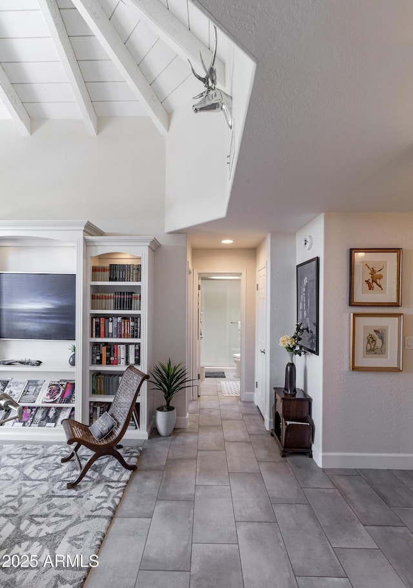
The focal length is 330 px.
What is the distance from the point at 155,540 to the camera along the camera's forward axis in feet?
6.77

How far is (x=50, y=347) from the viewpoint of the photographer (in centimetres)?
389

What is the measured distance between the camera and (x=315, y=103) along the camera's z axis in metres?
1.37

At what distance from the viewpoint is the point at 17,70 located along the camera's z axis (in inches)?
139

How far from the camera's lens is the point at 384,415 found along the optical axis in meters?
3.03

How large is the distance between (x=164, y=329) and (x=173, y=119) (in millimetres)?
2542

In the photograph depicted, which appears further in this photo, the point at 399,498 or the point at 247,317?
the point at 247,317

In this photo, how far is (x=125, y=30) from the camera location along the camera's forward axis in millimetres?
2957

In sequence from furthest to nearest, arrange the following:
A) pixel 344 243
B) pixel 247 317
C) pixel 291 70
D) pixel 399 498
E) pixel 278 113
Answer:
pixel 247 317 > pixel 344 243 > pixel 399 498 > pixel 278 113 > pixel 291 70

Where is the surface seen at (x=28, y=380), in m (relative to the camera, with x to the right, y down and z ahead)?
(-2.09, 1.01, 3.83)

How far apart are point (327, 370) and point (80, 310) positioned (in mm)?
2592

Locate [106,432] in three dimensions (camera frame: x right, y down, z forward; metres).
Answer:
(-0.94, 1.30, 3.06)

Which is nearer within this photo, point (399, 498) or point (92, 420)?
point (399, 498)

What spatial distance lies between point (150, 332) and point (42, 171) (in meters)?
2.41

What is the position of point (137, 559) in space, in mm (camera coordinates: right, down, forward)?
(-405, 1552, 1906)

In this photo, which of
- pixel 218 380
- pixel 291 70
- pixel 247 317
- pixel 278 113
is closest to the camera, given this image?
pixel 291 70

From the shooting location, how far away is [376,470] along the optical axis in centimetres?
301

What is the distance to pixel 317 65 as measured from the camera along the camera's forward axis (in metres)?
1.16

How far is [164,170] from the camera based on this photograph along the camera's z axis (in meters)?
4.08

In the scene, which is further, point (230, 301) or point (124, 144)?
point (230, 301)

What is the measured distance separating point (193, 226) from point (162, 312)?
111cm

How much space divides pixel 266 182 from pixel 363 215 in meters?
1.30

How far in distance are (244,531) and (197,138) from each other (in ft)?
11.7
